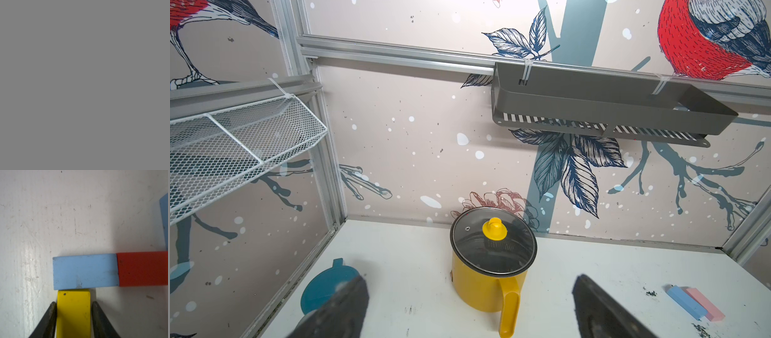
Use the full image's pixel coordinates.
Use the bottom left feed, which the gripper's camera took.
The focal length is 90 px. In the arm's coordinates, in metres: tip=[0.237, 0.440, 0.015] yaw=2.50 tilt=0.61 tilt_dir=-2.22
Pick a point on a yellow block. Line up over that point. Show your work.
Yellow block: at (74, 312)
Where the gripper would land: (75, 306)
Error right in the image ~ -0.002 m
Error up in the image ~ -0.001 m
Image right, in the arm's axes = (cos(yaw), sin(yaw)) = (cos(2.50), sin(2.50)) = (-0.801, 0.598)
Image up, in the arm's axes = (-sin(yaw), cos(yaw)) = (-0.598, -0.801)
Move = error right * image right + error up * image up = -0.002 * (-0.801, 0.598) + (-0.001) * (-0.598, -0.801) = (0.002, 0.000) m
New position = tip + move = (0.237, 0.440) + (0.002, 0.000) = (0.239, 0.440) m
Distance to move = sqrt(0.002**2 + 0.000**2) = 0.002 m
Lined up to begin with (within 0.02 m)? 0.002 < 0.02, so yes
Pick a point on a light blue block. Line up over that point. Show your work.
Light blue block: at (85, 271)
Where the gripper would land: (75, 306)
Error right in the image ~ 0.009 m
Error up in the image ~ 0.033 m
Image right, in the arm's axes = (cos(yaw), sin(yaw)) = (cos(2.50), sin(2.50)) = (-0.801, 0.598)
Image up, in the arm's axes = (-sin(yaw), cos(yaw)) = (-0.598, -0.801)
Move = error right * image right + error up * image up = 0.009 * (-0.801, 0.598) + 0.033 * (-0.598, -0.801) = (-0.027, -0.021) m
New position = tip + move = (0.237, 0.440) + (-0.027, -0.021) = (0.210, 0.419) m
Distance to move = sqrt((-0.027)**2 + (-0.021)**2) = 0.034 m
Lined up to begin with (within 0.02 m)? 0.034 >= 0.02, so no
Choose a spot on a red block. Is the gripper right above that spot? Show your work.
Red block: at (150, 268)
Where the gripper would land: (75, 306)
Error right in the image ~ 0.071 m
Error up in the image ~ 0.035 m
Image right, in the arm's axes = (cos(yaw), sin(yaw)) = (cos(2.50), sin(2.50)) = (-0.801, 0.598)
Image up, in the arm's axes = (-sin(yaw), cos(yaw)) = (-0.598, -0.801)
Move = error right * image right + error up * image up = 0.071 * (-0.801, 0.598) + 0.035 * (-0.598, -0.801) = (-0.078, 0.014) m
New position = tip + move = (0.237, 0.440) + (-0.078, 0.014) = (0.159, 0.454) m
Distance to move = sqrt((-0.078)**2 + 0.014**2) = 0.079 m
Lined up (within 0.02 m)? 0.079 >= 0.02, so no
